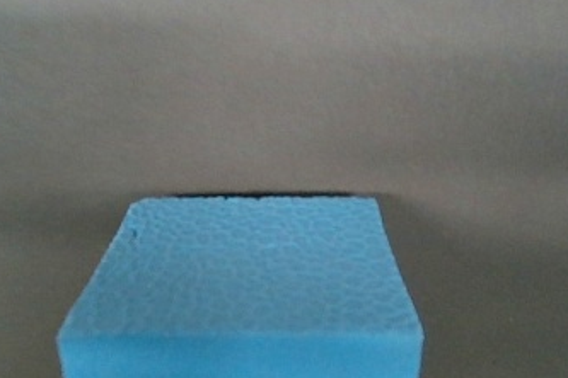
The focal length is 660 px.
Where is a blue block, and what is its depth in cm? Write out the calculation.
Location: (241, 339)
Opposite edges: (63, 372), (418, 372)
Size in the image = 418 - 63 = 355 px
Physical size: about 5.9 cm
Distance = focal length * physical size / size in the image = 660 * 5.9 / 355 = 11.0 cm
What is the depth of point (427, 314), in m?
0.17
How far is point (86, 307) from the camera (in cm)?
11.4
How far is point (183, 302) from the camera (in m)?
0.12
